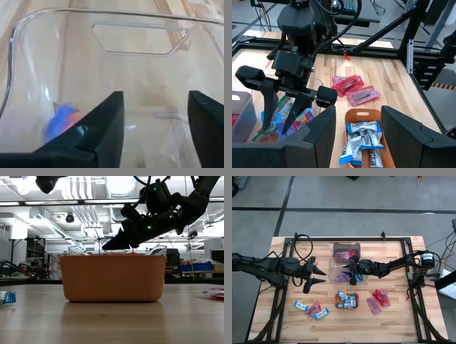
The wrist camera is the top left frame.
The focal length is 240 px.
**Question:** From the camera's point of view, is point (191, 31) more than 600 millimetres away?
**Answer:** No

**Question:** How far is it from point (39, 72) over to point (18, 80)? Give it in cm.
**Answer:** 2.2 centimetres

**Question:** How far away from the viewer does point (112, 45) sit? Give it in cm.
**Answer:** 31.5 centimetres

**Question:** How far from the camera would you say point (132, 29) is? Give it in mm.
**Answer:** 344 millimetres

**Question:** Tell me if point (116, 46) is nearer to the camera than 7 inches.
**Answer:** No

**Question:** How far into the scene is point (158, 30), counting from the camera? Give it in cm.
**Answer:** 34.7 centimetres

